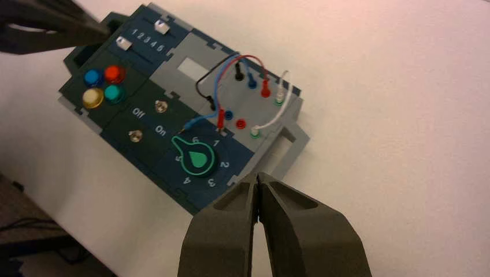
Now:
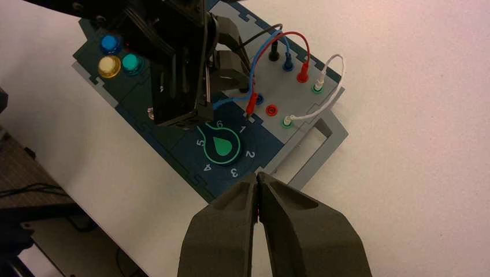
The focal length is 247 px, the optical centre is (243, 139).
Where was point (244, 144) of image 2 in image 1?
[219, 156]
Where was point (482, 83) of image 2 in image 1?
[424, 86]
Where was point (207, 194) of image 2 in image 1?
[189, 205]
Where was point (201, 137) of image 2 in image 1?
[178, 153]
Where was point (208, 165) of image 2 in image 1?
[188, 178]
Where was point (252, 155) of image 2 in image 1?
[227, 165]
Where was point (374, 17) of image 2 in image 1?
[327, 37]
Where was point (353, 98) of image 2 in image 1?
[316, 108]
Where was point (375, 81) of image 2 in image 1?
[335, 91]
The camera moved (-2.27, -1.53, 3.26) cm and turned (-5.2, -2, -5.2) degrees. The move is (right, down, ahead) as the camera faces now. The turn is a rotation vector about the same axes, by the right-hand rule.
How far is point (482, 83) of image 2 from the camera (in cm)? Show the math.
Match in image 1: (424, 86)
Lens distortion: small
Corrected for the turn = (424, 86) rotated by (5.2, 2, 5.2) degrees = (447, 78)
Disparity in x = 447 − 482 = -35 px
Pixels from centre = 447 − 243 = 204 px
Depth = (focal length × move right − pixels from centre × move ahead) / disparity = (247 × (-2.27) − 204 × 3.26) / (-35) = (-560.69 − 665.04) / (-35) = -1225.73 / (-35) = 35.0 cm
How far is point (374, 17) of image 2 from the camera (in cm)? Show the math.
Match in image 1: (327, 37)
Lens distortion: small
Corrected for the turn = (327, 37) rotated by (5.2, 2, 5.2) degrees = (351, 17)
Disparity in x = 351 − 374 = -23 px
Pixels from centre = 351 − 243 = 108 px
Depth = (focal length × move right − pixels from centre × move ahead) / disparity = (247 × (-2.27) − 108 × 3.26) / (-23) = (-560.69 − 352.08) / (-23) = -912.77 / (-23) = 39.7 cm
